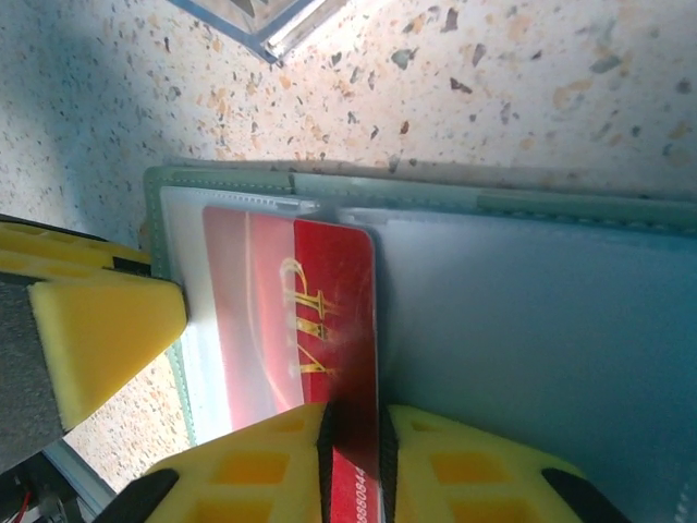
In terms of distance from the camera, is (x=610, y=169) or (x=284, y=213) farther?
(x=284, y=213)

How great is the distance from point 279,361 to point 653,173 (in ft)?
0.275

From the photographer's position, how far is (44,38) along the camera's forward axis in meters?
0.151

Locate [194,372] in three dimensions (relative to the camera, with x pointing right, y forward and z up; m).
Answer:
(-0.050, 0.138, -0.034)

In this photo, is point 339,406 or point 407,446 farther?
point 339,406

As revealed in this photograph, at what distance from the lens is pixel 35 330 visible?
0.297ft

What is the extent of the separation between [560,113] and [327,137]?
4.5cm

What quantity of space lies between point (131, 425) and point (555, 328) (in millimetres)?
212

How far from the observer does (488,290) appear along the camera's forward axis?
0.070 metres

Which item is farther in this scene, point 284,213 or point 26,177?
point 26,177

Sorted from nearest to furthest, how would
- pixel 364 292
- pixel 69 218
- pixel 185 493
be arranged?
pixel 185 493 < pixel 364 292 < pixel 69 218

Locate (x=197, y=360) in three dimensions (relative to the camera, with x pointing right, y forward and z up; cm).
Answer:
(-4.8, 13.4, -3.0)

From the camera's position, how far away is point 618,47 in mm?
56

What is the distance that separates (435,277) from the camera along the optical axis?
75 millimetres

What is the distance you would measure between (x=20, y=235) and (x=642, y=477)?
0.521 ft

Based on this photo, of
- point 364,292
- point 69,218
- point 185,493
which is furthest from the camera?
point 69,218

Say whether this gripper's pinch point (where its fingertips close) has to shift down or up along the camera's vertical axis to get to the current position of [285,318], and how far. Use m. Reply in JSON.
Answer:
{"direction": "up", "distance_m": 0.022}

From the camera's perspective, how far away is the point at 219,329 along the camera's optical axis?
0.120 metres

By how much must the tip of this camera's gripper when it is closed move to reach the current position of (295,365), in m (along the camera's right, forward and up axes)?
(-0.014, 0.008, 0.011)

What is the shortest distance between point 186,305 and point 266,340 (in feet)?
0.117

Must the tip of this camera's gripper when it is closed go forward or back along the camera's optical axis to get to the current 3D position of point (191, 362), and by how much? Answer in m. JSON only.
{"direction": "forward", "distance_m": 0.044}

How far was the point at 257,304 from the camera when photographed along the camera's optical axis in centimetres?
10.5

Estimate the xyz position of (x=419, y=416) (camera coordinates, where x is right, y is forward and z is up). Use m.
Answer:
(0.013, 0.082, -0.029)

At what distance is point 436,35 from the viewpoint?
70mm

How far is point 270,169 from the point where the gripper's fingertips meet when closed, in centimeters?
6.2

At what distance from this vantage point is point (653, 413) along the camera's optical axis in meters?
0.061
